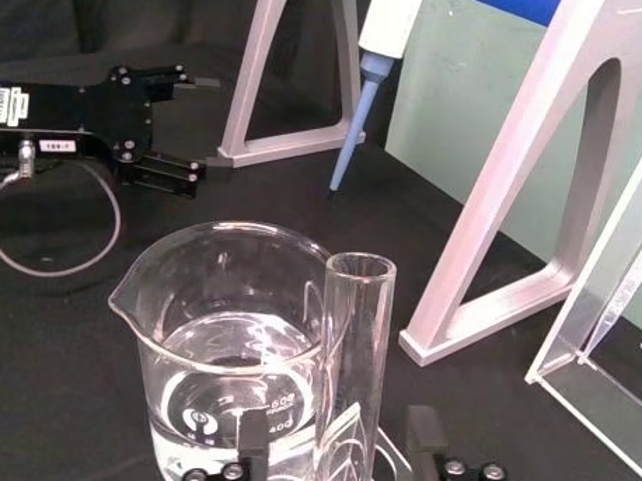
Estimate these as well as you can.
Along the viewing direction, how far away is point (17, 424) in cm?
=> About 30.1 centimetres.
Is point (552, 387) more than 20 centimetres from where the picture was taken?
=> Yes.
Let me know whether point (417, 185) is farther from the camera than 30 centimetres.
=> Yes.
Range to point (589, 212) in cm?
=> About 37.8 centimetres.
